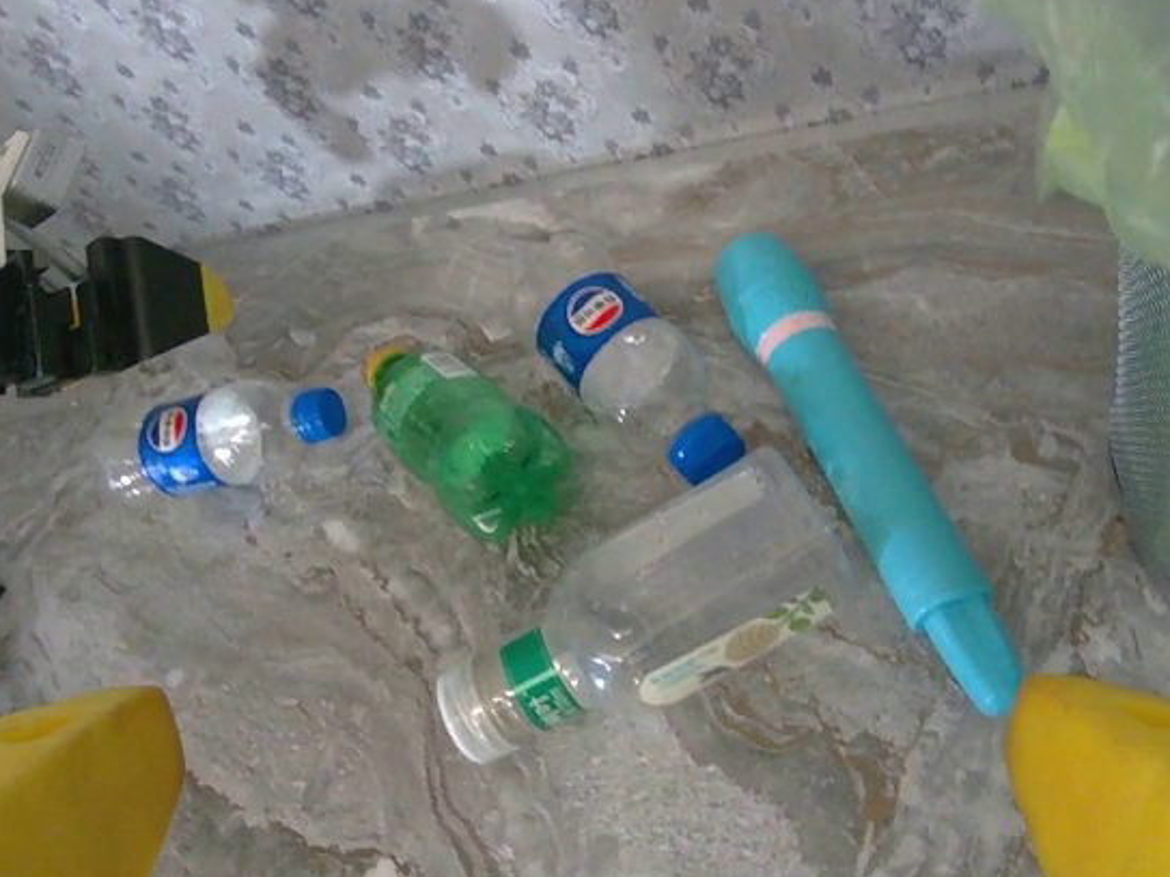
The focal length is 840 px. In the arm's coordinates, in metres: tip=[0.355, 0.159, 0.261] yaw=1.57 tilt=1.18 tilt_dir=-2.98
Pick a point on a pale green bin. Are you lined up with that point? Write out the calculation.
Pale green bin: at (1168, 147)
Where the gripper would land if lowered straight down: below the image
Gap right in the image ≈ 0.084 m
Gap up in the image ≈ 0.062 m
Image right, in the arm's axes = (cos(yaw), sin(yaw)) = (cos(1.57), sin(1.57)) = (0.001, 1.000)
Image up, in the arm's axes = (-sin(yaw), cos(yaw)) = (-1.000, 0.001)
Move = gap right × image right + gap up × image up = 0.084 × (0.001, 1.000) + 0.062 × (-1.000, 0.001) = (-0.062, 0.084) m
Target = tip + move = (0.355, 0.159) + (-0.062, 0.084) = (0.293, 0.243) m
Length of the move = √((-0.062)² + 0.084²) = 0.104 m
Lined up (within 0.02 m)? 0.104 ≥ 0.02, so no
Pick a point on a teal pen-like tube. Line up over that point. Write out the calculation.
Teal pen-like tube: at (865, 460)
Where the gripper would land if lowered straight down: below the image
Gap right in the image ≈ 0.034 m
Gap up in the image ≈ 0.162 m
Image right, in the arm's axes = (cos(yaw), sin(yaw)) = (cos(1.57), sin(1.57)) = (0.001, 1.000)
Image up, in the arm's axes = (-sin(yaw), cos(yaw)) = (-1.000, 0.001)
Move = gap right × image right + gap up × image up = 0.034 × (0.001, 1.000) + 0.162 × (-1.000, 0.001) = (-0.162, 0.034) m
Target = tip + move = (0.355, 0.159) + (-0.162, 0.034) = (0.193, 0.193) m
Length of the move = √((-0.162)² + 0.034²) = 0.166 m
Lined up already (within 0.02 m)? 0.166 ≥ 0.02, so no
